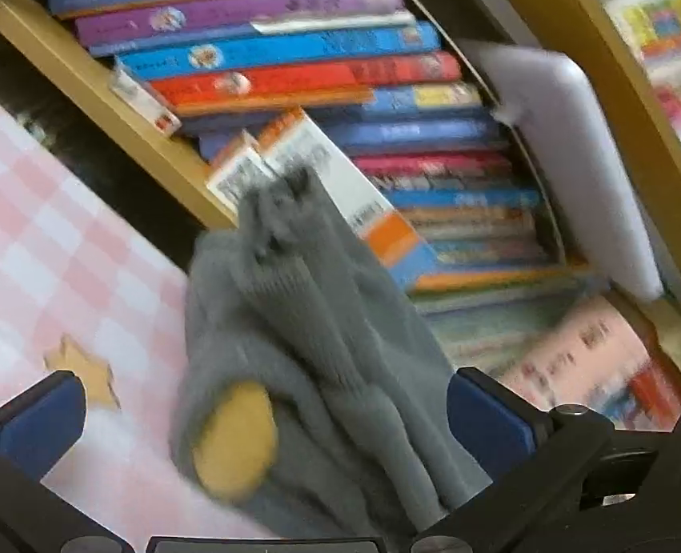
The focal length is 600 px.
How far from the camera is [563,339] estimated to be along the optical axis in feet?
1.560

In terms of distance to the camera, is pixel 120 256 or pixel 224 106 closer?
pixel 120 256

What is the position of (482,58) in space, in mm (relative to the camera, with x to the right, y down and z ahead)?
(110, -161, 422)

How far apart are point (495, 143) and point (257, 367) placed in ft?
1.056

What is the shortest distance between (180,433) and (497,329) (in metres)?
0.372

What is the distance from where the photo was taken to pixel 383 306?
1.006ft

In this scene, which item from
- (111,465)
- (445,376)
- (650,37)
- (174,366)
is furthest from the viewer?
(650,37)

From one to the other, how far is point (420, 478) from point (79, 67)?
30.2 cm

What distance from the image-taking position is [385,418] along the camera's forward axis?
20.6cm

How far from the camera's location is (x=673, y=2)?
16.90 inches

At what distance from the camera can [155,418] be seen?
0.742 ft

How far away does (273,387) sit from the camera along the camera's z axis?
0.202 m

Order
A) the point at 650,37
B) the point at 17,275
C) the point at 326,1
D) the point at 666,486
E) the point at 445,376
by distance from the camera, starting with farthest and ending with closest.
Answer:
the point at 650,37, the point at 326,1, the point at 445,376, the point at 17,275, the point at 666,486

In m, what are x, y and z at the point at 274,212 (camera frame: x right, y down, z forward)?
(-0.024, -0.024, 0.220)

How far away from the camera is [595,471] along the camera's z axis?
0.277 ft

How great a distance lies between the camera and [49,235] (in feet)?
0.826

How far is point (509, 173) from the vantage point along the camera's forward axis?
0.459 m

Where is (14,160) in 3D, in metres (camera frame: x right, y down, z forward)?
(-0.164, -0.057, 0.266)

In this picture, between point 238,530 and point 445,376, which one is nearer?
point 238,530

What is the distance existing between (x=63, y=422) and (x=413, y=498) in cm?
14.9

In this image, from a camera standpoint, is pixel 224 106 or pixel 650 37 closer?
pixel 224 106

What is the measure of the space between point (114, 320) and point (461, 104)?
305 millimetres

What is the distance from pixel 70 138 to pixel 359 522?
324 mm
